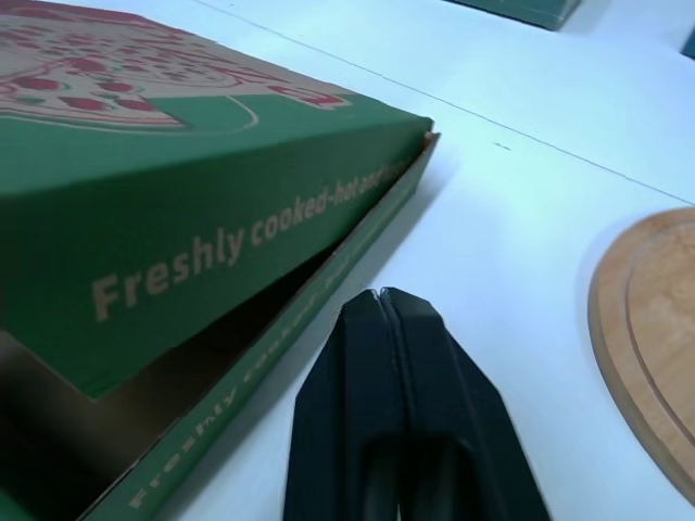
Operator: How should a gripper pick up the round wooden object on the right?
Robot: Grip it firmly by its rim, with one finger above and one below if there is room to get under the edge.
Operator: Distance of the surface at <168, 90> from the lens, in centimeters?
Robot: 12.3 centimetres
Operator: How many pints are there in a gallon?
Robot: Eight pints
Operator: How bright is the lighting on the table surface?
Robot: Bright, with soft shadows
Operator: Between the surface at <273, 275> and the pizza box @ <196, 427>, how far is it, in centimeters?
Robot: 5.2 centimetres
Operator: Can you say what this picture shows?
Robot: A partly open green pizza box and a round wooden board sit on a white surface, with a black gripper in the foreground.
